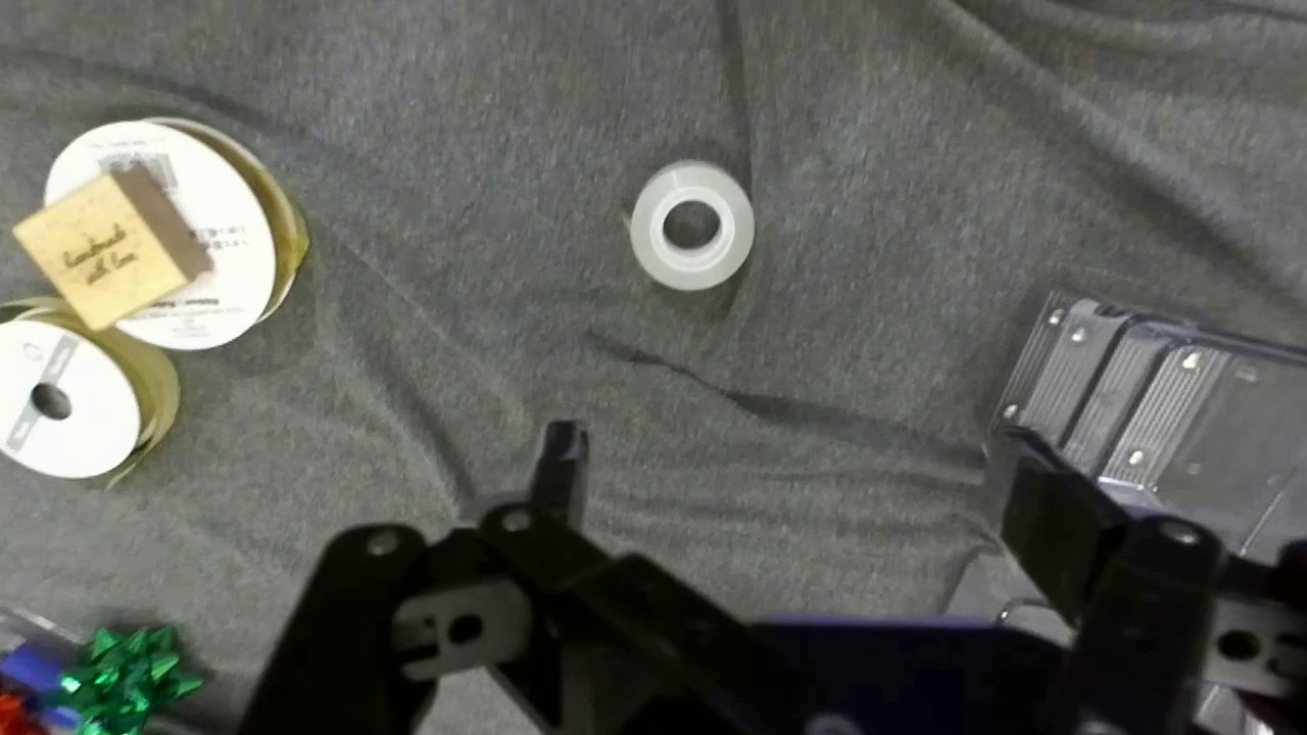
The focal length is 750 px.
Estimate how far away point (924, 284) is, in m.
0.351
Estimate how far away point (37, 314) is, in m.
0.358
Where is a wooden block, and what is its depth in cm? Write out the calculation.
Location: (97, 254)
Edges: (53, 285), (176, 208)
Apparent span = √((176 - 53)² + (285 - 208)²) = 145 px
True span ≈ 6.5 cm
Depth = focal length × true span / apparent span = 750 × 6.5 / 145 = 33.6 cm
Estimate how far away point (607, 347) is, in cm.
36.9
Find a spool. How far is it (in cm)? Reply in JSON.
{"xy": [236, 245], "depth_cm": 33.9}
